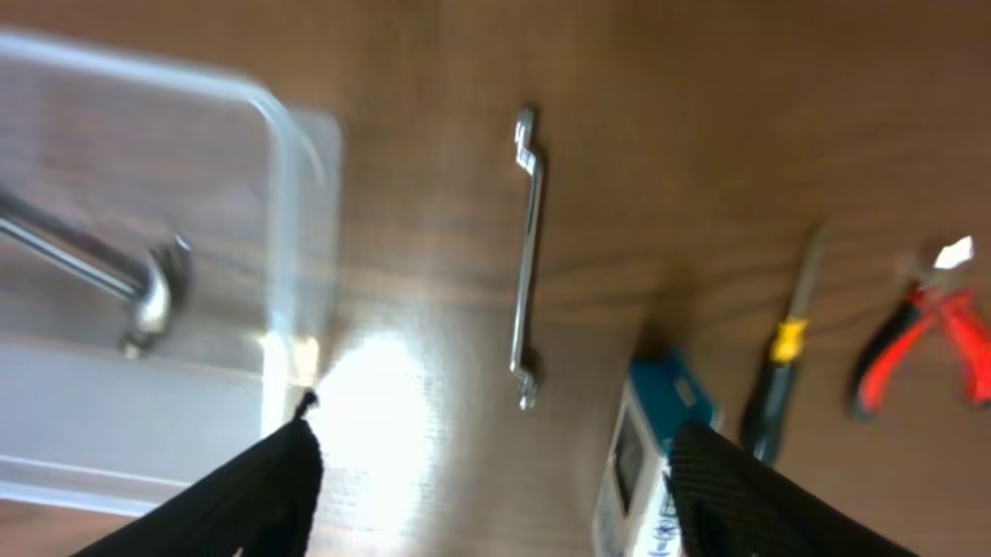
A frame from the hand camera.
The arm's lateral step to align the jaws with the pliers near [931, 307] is 244 millimeters right.
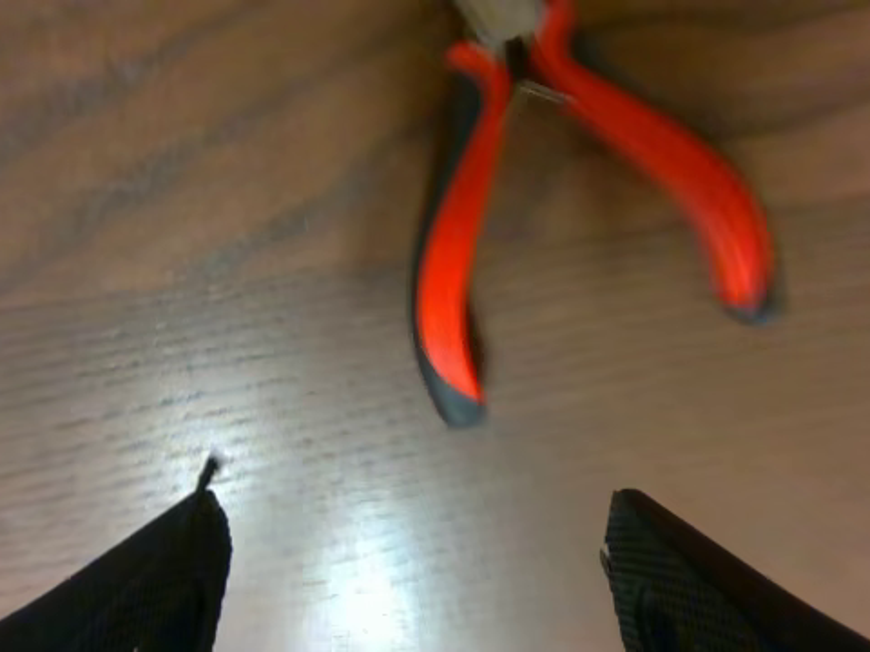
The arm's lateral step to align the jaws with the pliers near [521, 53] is 21 millimeters right.
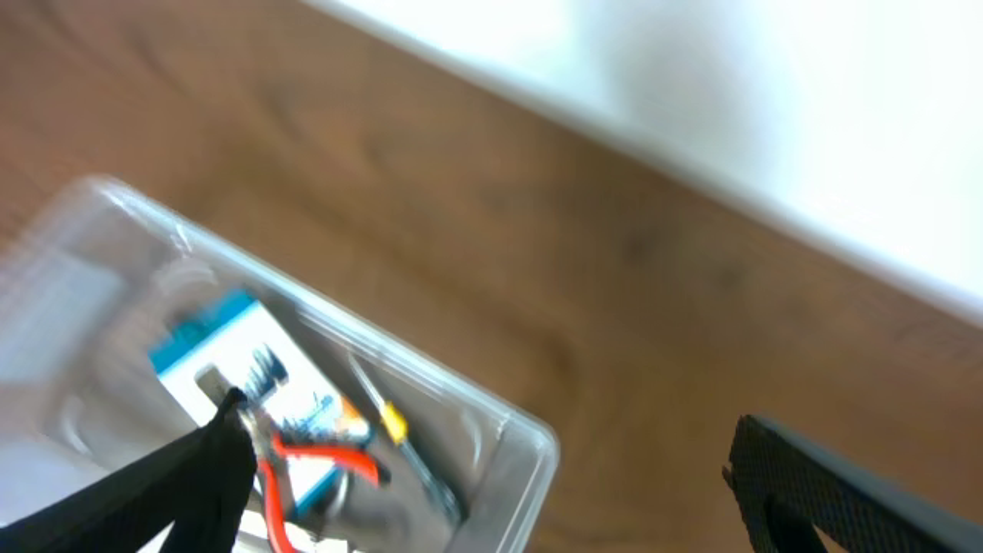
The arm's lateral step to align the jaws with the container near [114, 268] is 270 millimeters left.
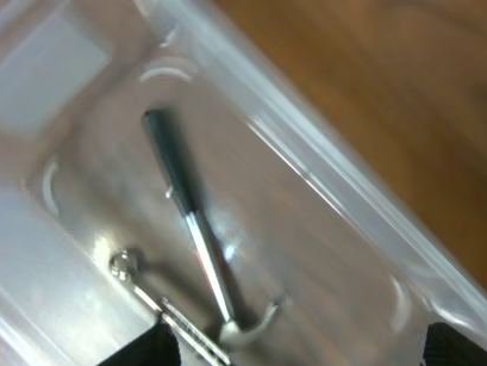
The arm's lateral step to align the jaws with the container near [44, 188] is 193 millimeters left.
